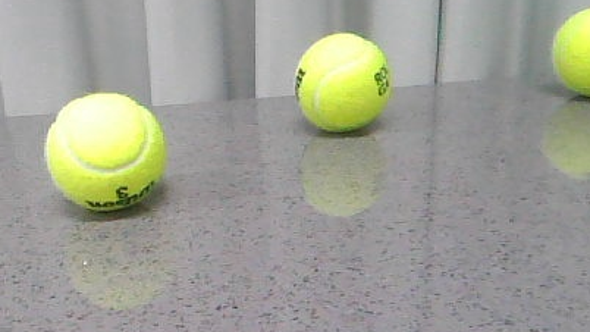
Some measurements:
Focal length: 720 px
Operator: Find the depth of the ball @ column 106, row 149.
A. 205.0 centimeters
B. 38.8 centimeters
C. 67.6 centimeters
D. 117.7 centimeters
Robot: B
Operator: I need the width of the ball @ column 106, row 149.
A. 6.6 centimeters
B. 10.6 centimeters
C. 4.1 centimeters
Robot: A
